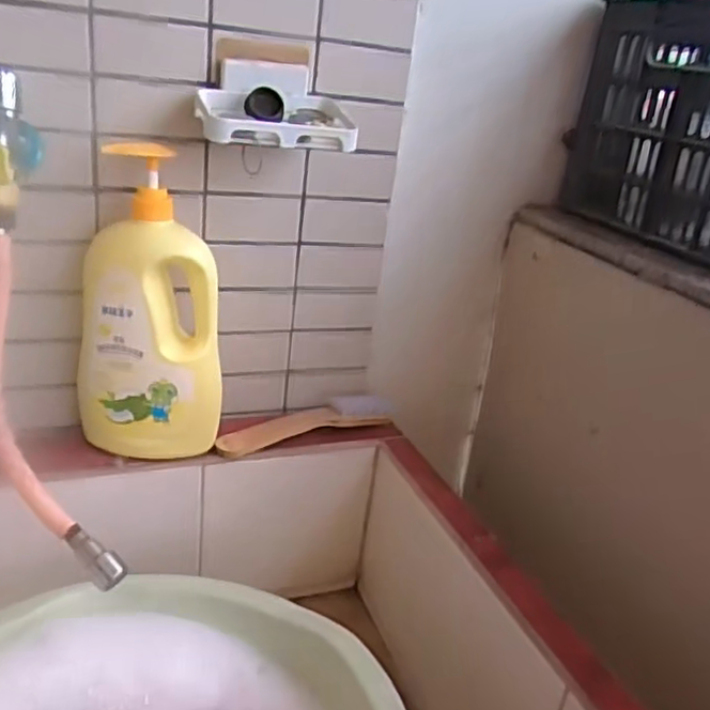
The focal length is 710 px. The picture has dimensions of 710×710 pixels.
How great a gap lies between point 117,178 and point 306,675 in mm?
446

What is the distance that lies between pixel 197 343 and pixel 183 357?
0.061 feet

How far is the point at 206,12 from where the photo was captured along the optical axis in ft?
2.006

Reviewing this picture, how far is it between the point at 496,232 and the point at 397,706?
527 mm

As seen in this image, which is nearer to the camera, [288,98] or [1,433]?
[1,433]

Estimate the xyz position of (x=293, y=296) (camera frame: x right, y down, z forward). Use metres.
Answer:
(-0.065, -0.062, 0.756)

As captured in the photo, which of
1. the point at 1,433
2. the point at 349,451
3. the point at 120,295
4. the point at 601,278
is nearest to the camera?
the point at 1,433

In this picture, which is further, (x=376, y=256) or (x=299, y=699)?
(x=376, y=256)

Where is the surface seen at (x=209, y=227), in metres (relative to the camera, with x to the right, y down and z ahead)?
(-0.143, -0.125, 0.697)

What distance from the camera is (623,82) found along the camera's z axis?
73.0cm

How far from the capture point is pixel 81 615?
0.537 metres

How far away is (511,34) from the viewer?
0.725m

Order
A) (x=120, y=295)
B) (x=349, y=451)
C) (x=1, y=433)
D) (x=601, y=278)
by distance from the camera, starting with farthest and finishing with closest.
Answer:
1. (x=349, y=451)
2. (x=601, y=278)
3. (x=120, y=295)
4. (x=1, y=433)

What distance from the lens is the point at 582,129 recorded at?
779 mm

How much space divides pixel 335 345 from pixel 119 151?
1.034 feet

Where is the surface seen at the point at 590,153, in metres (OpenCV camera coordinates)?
(0.256, -0.219, 0.773)

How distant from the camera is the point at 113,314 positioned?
0.633m

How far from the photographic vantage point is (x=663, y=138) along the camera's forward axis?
0.683 metres

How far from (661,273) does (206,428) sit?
0.442 meters

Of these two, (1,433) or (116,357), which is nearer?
(1,433)

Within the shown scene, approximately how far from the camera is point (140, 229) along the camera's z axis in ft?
2.016

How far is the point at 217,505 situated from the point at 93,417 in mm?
154

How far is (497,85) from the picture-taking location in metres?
0.748
